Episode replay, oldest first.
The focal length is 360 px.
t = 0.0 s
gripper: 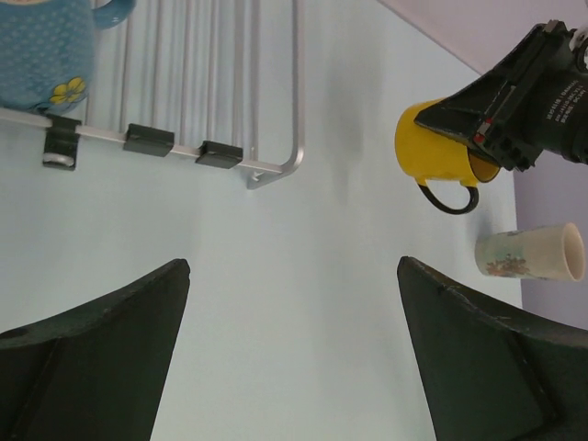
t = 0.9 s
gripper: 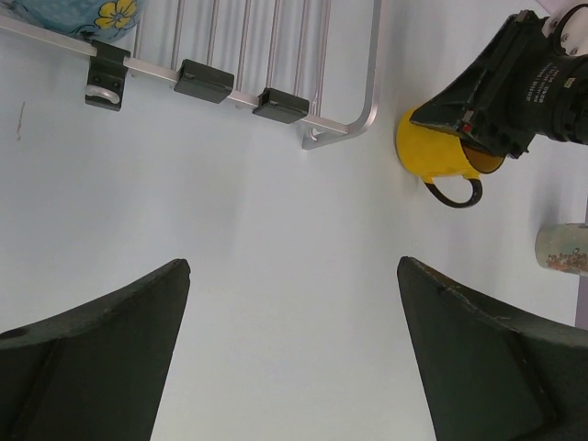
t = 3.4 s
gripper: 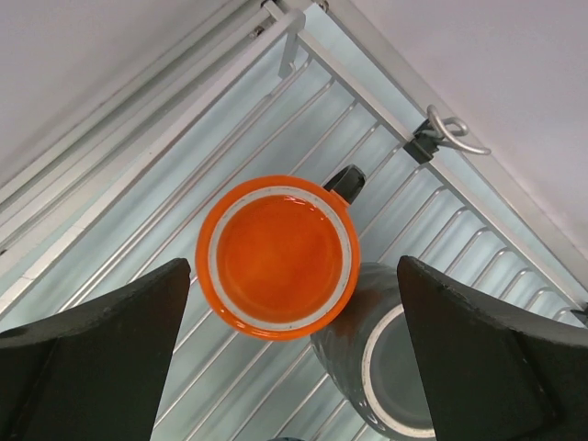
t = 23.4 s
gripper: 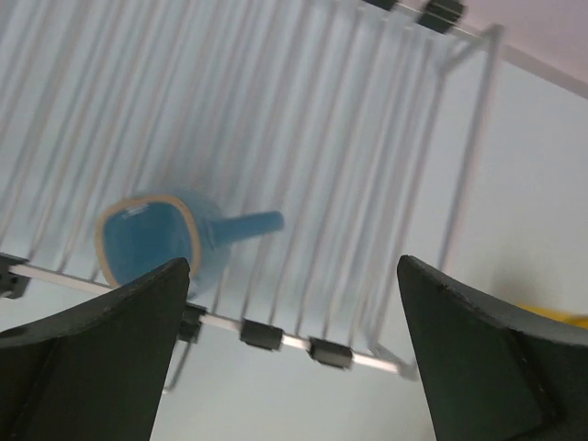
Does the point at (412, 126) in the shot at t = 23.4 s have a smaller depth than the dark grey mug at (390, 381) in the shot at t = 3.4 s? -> no
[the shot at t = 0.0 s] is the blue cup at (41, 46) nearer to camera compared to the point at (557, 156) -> yes
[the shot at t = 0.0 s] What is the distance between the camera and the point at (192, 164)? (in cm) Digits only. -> 35.0
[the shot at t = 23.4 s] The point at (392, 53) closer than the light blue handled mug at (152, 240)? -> no
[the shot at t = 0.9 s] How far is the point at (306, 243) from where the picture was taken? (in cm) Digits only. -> 34.7
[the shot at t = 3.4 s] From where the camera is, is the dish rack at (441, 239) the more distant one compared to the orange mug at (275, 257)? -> yes
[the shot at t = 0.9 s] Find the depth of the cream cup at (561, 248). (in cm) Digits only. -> 54.8
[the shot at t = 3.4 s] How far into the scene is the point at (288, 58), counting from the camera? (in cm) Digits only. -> 28.0
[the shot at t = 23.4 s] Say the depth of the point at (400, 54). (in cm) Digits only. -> 37.0
